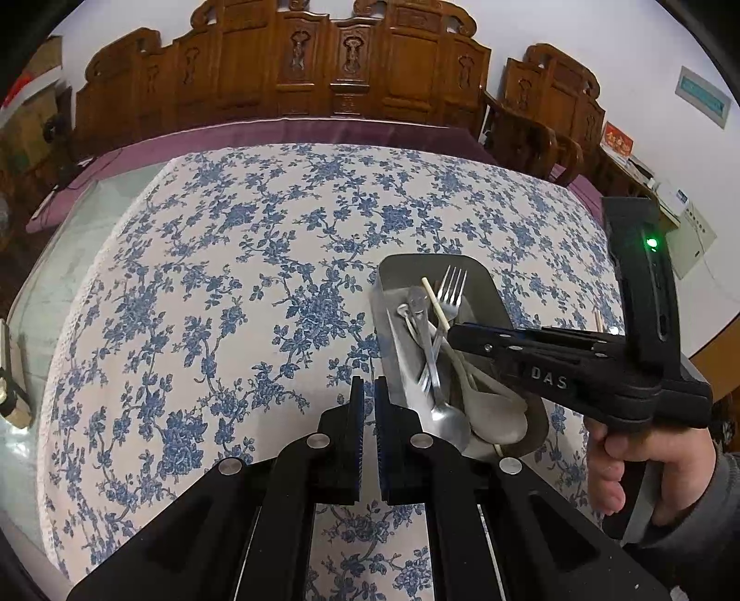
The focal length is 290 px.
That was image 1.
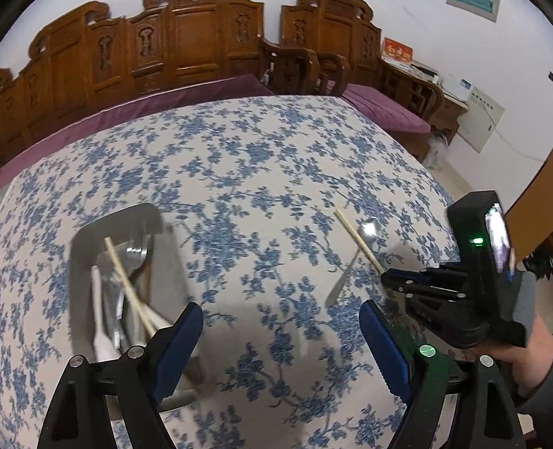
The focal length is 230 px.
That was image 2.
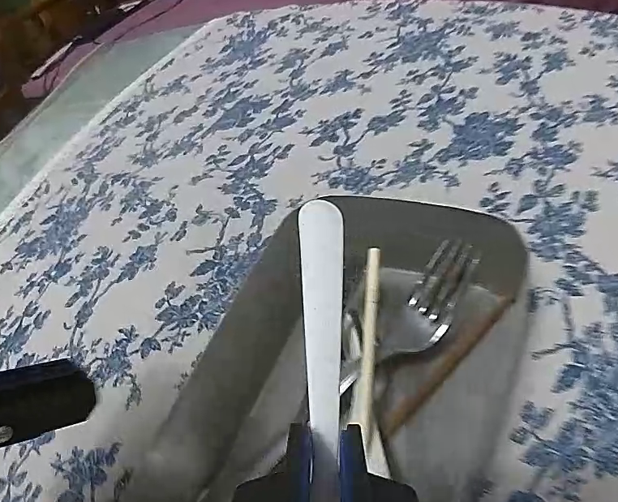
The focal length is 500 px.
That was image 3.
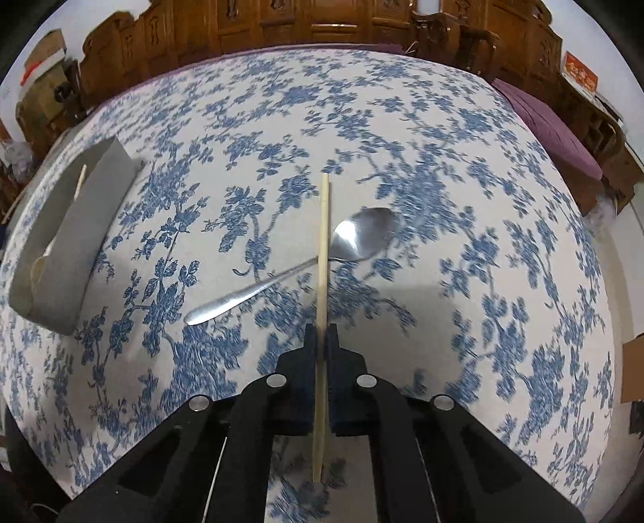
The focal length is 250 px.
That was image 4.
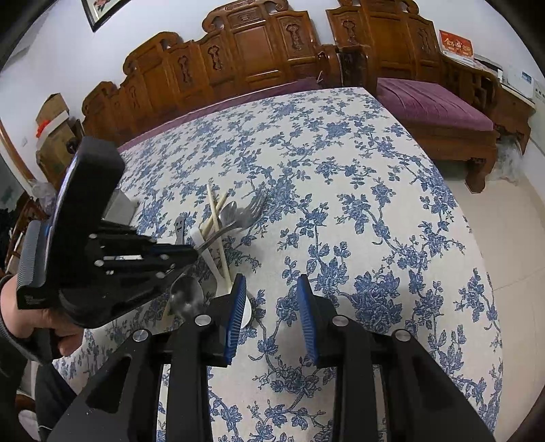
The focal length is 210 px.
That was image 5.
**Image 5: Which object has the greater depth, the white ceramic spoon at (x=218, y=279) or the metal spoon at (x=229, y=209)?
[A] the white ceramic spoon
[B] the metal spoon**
B

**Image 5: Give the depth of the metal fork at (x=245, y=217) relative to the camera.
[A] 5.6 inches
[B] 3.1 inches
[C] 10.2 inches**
C

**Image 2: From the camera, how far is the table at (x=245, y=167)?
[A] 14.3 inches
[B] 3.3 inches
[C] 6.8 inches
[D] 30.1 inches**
A

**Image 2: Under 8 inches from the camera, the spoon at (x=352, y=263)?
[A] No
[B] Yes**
A

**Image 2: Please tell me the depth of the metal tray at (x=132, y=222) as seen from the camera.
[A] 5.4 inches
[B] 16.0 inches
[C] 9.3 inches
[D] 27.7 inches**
C

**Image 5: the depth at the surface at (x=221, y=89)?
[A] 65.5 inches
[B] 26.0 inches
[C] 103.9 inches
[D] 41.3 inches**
D

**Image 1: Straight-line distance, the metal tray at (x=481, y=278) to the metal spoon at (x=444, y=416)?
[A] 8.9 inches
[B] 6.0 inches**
B

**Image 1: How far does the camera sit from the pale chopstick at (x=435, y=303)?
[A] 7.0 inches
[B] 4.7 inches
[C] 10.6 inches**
C

